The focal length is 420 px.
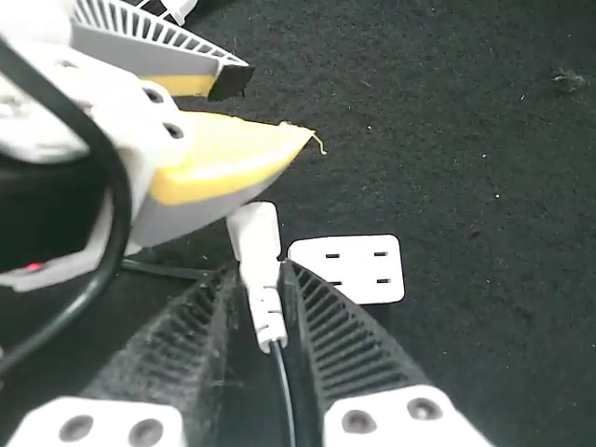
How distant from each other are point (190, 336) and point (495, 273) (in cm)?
16.5

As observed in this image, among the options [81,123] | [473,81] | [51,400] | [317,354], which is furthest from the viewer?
[473,81]

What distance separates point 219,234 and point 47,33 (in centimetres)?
12.6

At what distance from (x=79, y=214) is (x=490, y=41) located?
24.2cm

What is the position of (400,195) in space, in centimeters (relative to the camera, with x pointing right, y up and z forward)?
(5.4, 1.1, 21.3)

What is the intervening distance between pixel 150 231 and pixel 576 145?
0.762 feet

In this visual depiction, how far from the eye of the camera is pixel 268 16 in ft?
0.759

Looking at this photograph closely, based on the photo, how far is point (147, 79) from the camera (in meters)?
0.124

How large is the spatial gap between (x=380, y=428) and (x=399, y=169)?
0.161 meters

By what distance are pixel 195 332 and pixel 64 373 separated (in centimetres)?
11.8

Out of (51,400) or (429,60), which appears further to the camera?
(429,60)

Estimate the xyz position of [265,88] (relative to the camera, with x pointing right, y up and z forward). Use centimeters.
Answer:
(-1.4, 6.7, 22.0)

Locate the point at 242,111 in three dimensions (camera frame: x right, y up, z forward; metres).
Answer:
(-0.026, 0.054, 0.216)

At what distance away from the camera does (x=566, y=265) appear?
0.211m

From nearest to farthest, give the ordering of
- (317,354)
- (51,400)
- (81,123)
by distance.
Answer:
(81,123) < (317,354) < (51,400)

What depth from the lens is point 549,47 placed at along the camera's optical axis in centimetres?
24.4

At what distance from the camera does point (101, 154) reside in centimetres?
7.5

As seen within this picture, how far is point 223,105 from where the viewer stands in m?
0.216

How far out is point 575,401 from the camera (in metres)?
0.194

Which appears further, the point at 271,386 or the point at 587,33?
the point at 587,33

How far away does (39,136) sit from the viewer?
72mm

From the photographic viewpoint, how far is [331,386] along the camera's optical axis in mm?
83

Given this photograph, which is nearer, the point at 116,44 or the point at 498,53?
the point at 116,44
